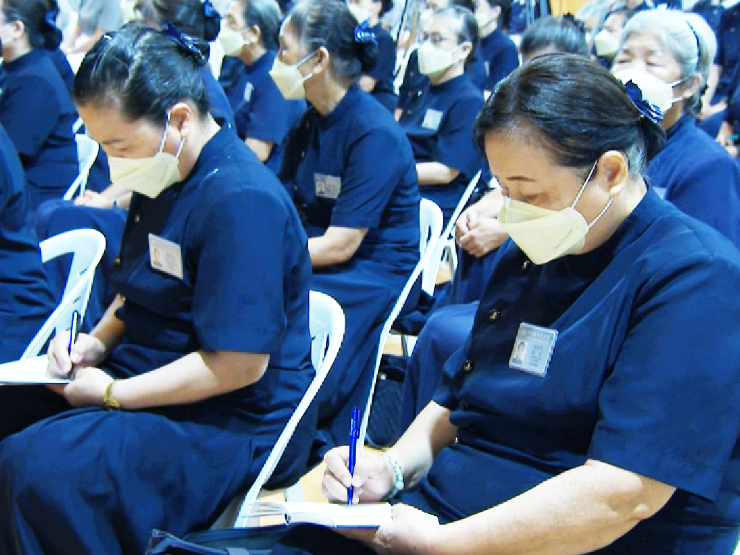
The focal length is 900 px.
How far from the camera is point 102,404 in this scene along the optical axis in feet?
5.63

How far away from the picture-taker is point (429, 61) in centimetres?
397

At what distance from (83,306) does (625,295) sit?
1591 millimetres

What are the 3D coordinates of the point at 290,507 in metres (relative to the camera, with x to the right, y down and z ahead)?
(-0.11, 0.31, 1.20)

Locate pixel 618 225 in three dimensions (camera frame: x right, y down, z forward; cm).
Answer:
(36, -7, 130)

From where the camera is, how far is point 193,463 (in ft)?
5.36

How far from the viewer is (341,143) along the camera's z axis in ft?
9.04

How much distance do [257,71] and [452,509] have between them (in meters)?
3.45

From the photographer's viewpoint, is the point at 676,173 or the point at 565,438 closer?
the point at 565,438

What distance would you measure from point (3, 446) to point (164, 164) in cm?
60

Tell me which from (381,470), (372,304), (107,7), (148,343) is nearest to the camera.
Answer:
(381,470)

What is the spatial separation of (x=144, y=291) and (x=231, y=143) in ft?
1.11

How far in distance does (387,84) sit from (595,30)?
180cm

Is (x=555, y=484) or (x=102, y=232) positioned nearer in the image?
(x=555, y=484)

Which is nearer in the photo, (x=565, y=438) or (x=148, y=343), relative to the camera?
(x=565, y=438)

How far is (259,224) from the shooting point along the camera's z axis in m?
1.62

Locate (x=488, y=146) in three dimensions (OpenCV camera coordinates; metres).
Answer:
(0.17, -0.19, 1.30)

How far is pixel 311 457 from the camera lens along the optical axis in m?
2.11

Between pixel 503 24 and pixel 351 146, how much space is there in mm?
4453

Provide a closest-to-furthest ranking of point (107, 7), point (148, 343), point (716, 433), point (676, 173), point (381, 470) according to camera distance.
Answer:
point (716, 433), point (381, 470), point (148, 343), point (676, 173), point (107, 7)

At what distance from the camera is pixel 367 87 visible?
6.57 metres

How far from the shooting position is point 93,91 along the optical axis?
168 centimetres

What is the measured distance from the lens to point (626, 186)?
1282 mm
